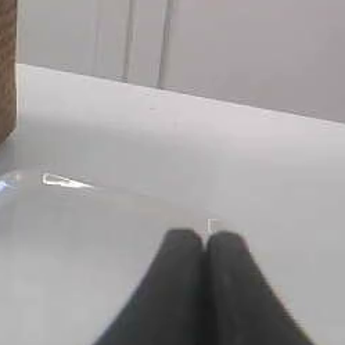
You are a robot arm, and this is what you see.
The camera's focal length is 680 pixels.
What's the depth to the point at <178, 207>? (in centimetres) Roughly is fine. 54 centimetres.
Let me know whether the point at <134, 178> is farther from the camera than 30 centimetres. Yes.
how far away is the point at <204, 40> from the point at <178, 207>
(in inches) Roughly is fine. 23 inches.
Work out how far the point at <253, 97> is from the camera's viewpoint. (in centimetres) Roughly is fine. 109 centimetres.
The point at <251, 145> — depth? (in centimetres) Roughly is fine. 65 centimetres.
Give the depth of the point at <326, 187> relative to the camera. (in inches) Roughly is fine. 23 inches.
